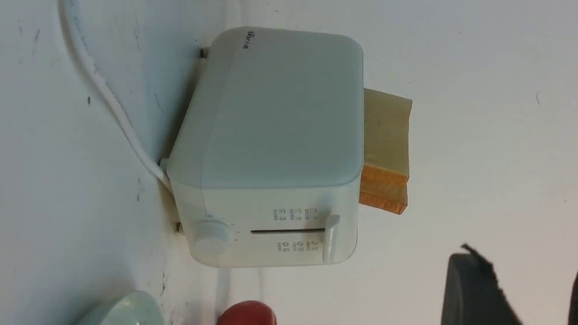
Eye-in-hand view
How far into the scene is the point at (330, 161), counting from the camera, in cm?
That's 41.1 centimeters.

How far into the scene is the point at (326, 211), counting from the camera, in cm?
That's 42.0 centimeters.

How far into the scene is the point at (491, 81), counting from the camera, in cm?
That's 78.5 centimeters.

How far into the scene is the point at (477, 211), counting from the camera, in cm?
That's 85.8 centimeters.

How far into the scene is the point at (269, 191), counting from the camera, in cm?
That's 40.5 centimeters.

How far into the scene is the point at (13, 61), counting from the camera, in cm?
That's 24.1 centimeters.

